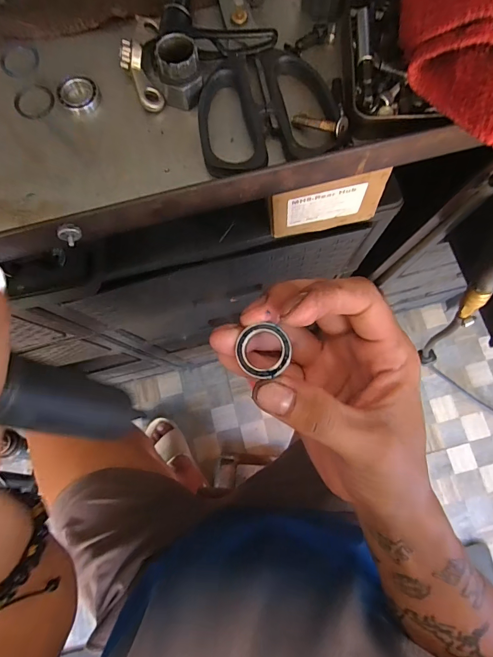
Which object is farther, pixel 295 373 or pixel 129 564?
pixel 129 564

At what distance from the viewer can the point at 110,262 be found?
0.32 meters

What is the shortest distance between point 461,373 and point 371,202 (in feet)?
3.18

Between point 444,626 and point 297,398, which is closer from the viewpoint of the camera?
point 297,398

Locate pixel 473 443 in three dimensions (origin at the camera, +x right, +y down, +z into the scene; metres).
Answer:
(0.636, 0.323, 1.017)

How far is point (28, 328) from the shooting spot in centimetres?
42.3

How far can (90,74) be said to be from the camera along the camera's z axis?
23.3 centimetres

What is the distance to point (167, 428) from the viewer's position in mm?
1043

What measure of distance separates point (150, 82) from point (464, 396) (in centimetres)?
111.8

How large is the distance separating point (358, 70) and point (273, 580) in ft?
1.30

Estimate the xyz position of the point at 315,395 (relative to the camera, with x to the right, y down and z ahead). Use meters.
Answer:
(0.031, 0.030, 0.163)

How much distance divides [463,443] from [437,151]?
41.08 inches

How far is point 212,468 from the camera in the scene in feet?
3.43

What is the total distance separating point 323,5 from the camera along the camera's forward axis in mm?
227

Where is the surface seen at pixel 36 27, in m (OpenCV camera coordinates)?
(-0.136, -0.196, 0.236)

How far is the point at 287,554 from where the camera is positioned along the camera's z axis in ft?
1.26

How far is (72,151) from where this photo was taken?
0.22m

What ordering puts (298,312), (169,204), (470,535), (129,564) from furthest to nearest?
(470,535) → (129,564) → (169,204) → (298,312)

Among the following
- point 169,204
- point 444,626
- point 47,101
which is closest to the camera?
point 169,204

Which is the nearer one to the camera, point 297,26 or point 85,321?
point 297,26

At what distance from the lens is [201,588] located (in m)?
0.31

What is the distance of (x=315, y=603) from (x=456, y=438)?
2.952 ft
